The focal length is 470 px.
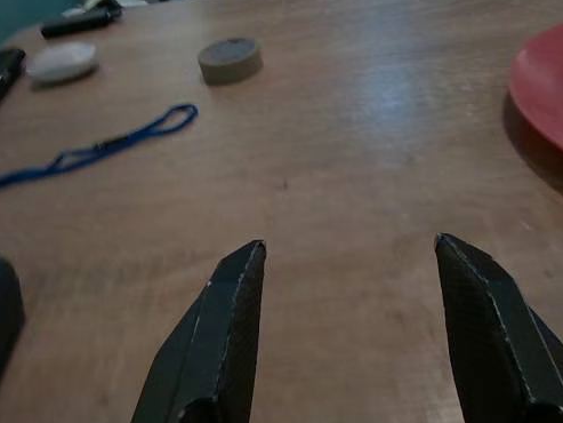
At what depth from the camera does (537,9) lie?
1.259 feet

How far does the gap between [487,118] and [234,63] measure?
198 millimetres

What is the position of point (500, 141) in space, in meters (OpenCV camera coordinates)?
(0.120, -0.038, 0.246)

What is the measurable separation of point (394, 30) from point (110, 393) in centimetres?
36.1

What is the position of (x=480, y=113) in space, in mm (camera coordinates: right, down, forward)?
(120, -59, 271)

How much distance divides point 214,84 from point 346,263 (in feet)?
0.761

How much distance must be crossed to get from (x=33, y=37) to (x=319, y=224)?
1.704 feet

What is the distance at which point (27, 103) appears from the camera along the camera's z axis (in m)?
0.406

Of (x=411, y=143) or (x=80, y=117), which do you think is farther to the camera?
(x=80, y=117)

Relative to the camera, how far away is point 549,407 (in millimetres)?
62

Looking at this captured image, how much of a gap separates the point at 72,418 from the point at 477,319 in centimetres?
14.8

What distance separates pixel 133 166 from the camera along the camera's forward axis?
292 mm

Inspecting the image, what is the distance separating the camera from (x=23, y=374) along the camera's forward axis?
189 mm

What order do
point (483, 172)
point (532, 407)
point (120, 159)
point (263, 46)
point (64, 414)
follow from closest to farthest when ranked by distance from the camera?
1. point (532, 407)
2. point (64, 414)
3. point (483, 172)
4. point (120, 159)
5. point (263, 46)

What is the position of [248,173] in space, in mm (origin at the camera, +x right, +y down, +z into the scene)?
(-18, -22, 265)

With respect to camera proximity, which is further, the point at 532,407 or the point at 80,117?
the point at 80,117

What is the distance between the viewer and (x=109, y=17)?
0.564 m

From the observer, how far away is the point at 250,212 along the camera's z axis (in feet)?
0.776

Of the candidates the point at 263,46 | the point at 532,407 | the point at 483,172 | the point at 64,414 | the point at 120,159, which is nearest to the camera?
the point at 532,407

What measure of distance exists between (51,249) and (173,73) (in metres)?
0.216

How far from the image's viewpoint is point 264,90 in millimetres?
350

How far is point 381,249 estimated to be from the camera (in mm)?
200

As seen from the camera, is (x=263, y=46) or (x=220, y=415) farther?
(x=263, y=46)
